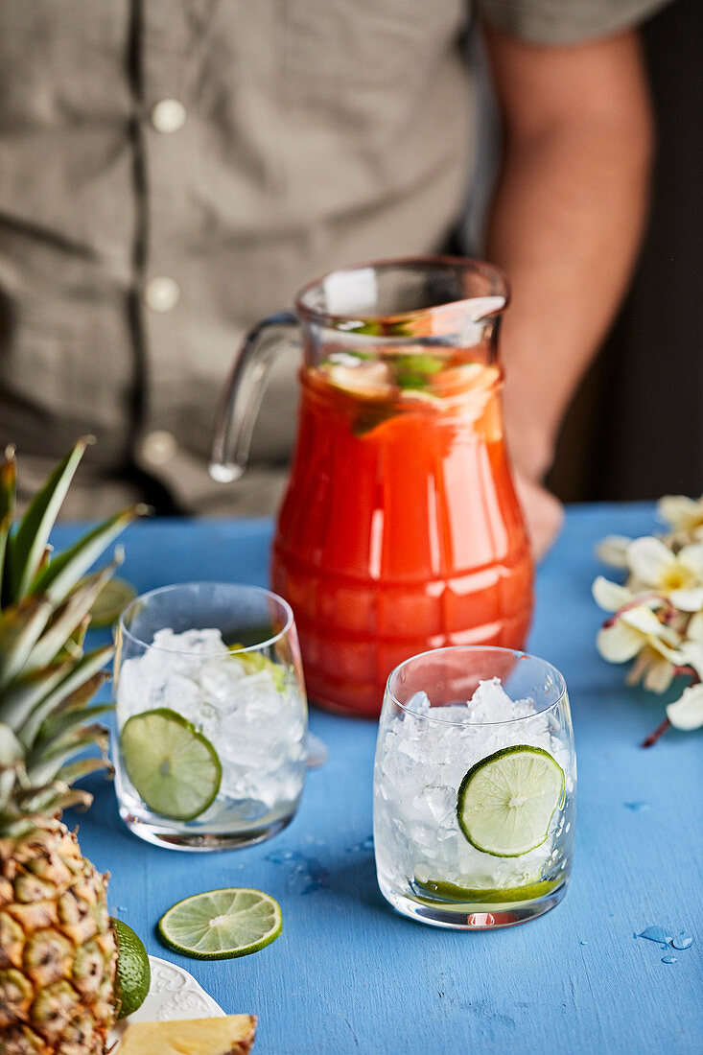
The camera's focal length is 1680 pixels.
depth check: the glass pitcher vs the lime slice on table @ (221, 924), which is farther glass pitcher
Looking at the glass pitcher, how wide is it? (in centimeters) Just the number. 14.4
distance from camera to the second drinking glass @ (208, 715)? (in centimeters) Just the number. 72.6
